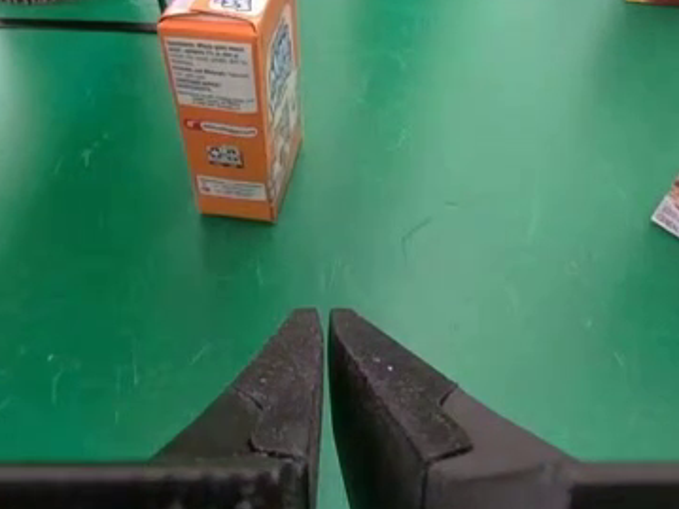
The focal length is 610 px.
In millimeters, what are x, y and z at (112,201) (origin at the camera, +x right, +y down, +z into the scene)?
(-129, -30, 336)

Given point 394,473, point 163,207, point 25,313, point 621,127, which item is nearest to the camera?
point 394,473

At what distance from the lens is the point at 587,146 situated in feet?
1.201

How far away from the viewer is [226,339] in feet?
0.944

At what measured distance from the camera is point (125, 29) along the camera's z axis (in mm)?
431

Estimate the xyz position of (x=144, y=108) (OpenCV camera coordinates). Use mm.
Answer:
(-126, -94, 382)

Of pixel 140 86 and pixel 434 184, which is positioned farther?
pixel 140 86

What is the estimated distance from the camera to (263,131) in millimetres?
271

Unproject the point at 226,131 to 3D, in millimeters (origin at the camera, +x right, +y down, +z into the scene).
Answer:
(-52, -56, 274)

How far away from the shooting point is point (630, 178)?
35.3cm

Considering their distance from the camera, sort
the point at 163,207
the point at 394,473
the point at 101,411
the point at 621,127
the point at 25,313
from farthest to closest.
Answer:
the point at 621,127
the point at 163,207
the point at 25,313
the point at 101,411
the point at 394,473

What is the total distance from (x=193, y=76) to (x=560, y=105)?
0.239 metres

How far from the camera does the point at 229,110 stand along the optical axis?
26.4 centimetres

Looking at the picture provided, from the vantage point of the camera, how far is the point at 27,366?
275 millimetres

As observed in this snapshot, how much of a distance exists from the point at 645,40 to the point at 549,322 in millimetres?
240

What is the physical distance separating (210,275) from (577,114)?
24.0cm

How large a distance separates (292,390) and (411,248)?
0.826 ft

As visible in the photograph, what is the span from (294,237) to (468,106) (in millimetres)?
145

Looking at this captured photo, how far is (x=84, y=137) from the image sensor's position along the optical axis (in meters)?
0.367

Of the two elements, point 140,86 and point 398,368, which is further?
point 140,86

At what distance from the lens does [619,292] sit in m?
0.309

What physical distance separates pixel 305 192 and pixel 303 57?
4.84 inches

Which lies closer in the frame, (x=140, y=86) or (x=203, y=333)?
(x=203, y=333)
